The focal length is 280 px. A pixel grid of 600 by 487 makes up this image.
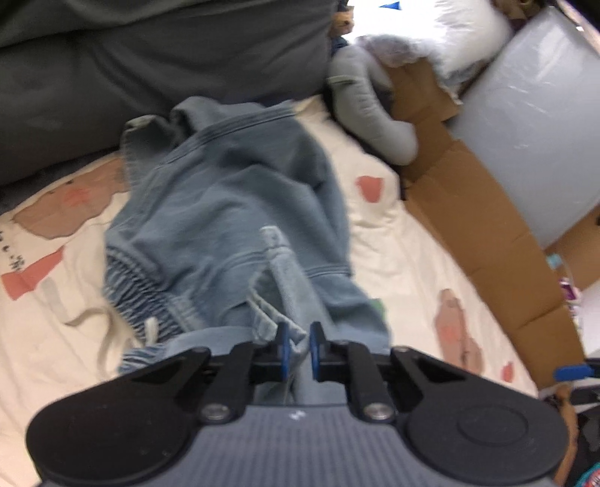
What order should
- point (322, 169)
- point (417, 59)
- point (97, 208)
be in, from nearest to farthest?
point (97, 208)
point (322, 169)
point (417, 59)

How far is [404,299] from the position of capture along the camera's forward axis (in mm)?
459

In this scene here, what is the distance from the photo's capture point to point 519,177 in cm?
51.9

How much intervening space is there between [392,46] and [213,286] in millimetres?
663

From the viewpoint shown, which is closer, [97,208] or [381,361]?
[381,361]

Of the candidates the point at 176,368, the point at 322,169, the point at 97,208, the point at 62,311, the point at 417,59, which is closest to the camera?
the point at 176,368

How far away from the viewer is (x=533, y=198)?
20.35 inches

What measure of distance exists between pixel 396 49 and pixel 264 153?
505mm

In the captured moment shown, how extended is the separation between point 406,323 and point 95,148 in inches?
21.76

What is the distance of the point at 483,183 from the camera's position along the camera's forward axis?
56.9cm

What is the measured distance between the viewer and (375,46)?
0.513 metres

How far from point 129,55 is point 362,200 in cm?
43.9

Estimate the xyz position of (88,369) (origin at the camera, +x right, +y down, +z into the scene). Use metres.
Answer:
(-0.200, 0.102, 0.194)

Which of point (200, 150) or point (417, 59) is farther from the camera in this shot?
point (417, 59)

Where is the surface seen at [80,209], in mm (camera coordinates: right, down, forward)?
(-271, -66, 263)

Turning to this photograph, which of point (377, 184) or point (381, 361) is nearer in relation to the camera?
point (381, 361)

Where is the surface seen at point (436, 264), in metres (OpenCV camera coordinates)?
(0.308, 0.003, 0.567)

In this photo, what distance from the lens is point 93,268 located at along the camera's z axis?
0.243 metres

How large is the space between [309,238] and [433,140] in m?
0.521

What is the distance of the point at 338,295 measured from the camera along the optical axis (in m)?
0.329

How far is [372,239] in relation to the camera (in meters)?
0.491

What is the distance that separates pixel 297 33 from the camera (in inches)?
13.71

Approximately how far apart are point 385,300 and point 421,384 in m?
0.384
